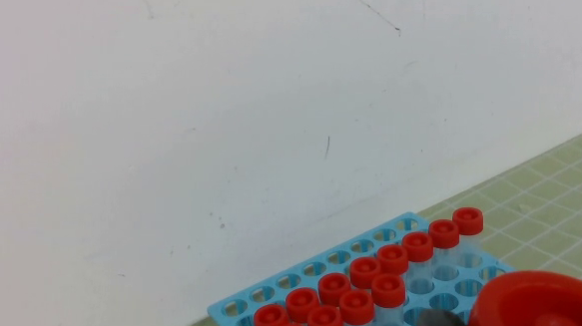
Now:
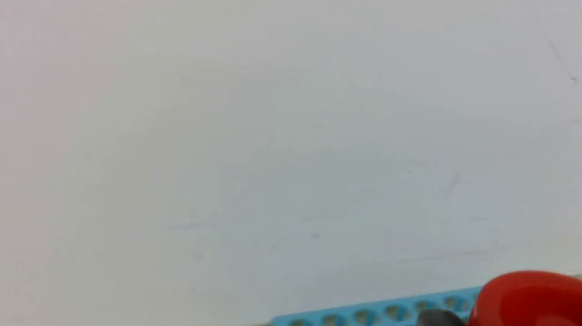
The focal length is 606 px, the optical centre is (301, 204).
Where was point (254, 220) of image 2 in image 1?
[165, 228]
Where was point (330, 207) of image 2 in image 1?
[229, 197]
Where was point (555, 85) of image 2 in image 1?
[383, 39]
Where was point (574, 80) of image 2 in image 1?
[397, 31]
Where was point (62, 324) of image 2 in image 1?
out of view
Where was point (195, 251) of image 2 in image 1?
[121, 271]
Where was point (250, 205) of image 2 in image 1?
[157, 216]
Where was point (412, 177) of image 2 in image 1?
[291, 150]
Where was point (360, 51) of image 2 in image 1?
[210, 56]
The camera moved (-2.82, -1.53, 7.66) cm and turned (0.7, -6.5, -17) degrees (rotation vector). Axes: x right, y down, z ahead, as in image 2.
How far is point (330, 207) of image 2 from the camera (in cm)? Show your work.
Match in image 1: (229, 197)
Lens distortion: small
Without the rotation = (229, 197) rotated by (-0.7, 6.5, 17) degrees = (301, 194)
Parallax in x = 301 − 330 = -29 px
Pixels from centre = 301 − 301 = 0 px
Depth = (focal length × move right − pixels from centre × move ahead) / parallax = (606 × (-2.82) − 0 × 7.66) / (-29) = (-1708.92 − 0) / (-29) = -1708.92 / (-29) = 58.9 cm
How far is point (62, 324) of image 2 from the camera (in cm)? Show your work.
Match in image 1: out of view, so can't triangulate
Depth ≈ 59.6 cm
